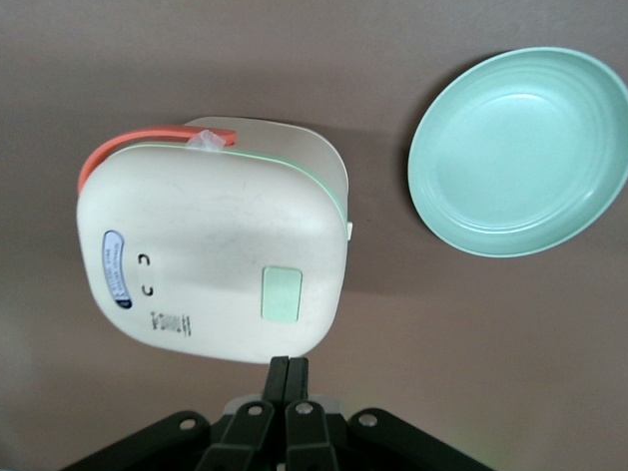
Need depth of pixel (141, 218) from the camera.
1: 24 centimetres 2: 41 centimetres
=> 1
What's the camera depth reading for pixel (15, 89)?
1: 41 centimetres 2: 71 centimetres 3: 23 centimetres 4: 123 centimetres
=> 1
I'd like the distance from the camera to pixel (411, 308).
1: 90 centimetres 2: 173 centimetres 3: 47 centimetres 4: 331 centimetres
=> 3
camera to pixel (220, 444) distance pls
1: 4 centimetres 2: 9 centimetres
=> 2
How far back from the lens is pixel (204, 208)?
1: 24 centimetres 2: 11 centimetres 3: 16 centimetres 4: 34 centimetres
=> 1
What's the distance from my viewpoint to pixel (278, 282)?
1: 15 centimetres 2: 25 centimetres
=> 2
